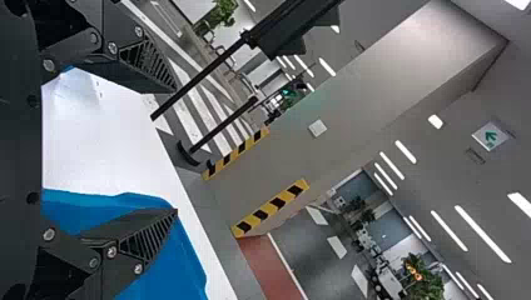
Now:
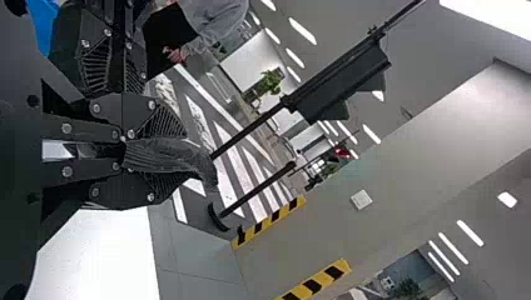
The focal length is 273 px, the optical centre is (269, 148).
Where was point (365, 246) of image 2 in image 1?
[321, 167]
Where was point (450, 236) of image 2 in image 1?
[390, 156]
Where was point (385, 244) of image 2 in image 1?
[337, 163]
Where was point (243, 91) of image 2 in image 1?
[194, 23]
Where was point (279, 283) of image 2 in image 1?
[250, 203]
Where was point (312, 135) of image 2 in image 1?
[269, 70]
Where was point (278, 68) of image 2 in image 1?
out of view
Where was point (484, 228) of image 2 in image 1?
[417, 146]
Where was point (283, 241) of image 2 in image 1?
[251, 169]
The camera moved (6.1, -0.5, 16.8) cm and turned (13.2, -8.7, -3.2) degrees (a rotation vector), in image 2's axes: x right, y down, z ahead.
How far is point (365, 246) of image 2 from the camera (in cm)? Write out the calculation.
Same point in image 1: (321, 167)
Lens distortion: small
Without the rotation = (321, 167) rotated by (-13.2, 8.7, 3.2) degrees = (366, 239)
Disparity in y = 239 - 246 = -7 px, too small to triangulate
Depth by eye: about 193.1 cm
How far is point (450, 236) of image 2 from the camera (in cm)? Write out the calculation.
Same point in image 1: (390, 156)
Lens distortion: small
Without the rotation = (390, 156) rotated by (-13.2, 8.7, 3.2) degrees = (447, 233)
Disparity in x = 447 - 450 = -3 px, too small to triangulate
Depth by eye: about 652.8 cm
